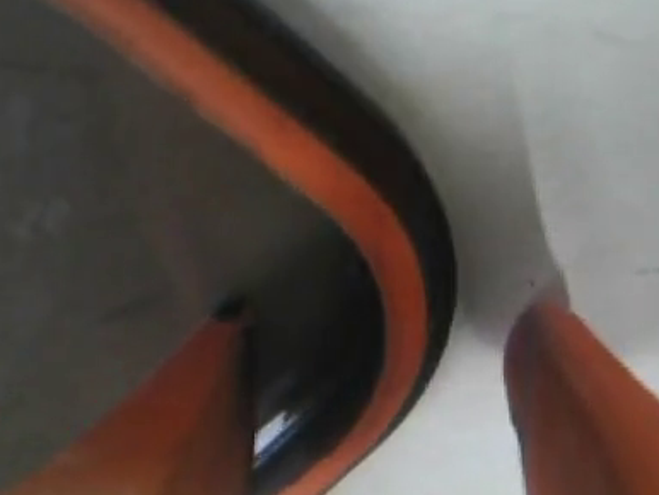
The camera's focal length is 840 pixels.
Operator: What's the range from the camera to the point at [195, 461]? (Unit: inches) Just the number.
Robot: 3.8
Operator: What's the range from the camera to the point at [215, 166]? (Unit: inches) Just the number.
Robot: 4.3
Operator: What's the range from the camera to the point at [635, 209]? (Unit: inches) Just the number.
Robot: 4.7
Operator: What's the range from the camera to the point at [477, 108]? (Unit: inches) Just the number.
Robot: 4.2
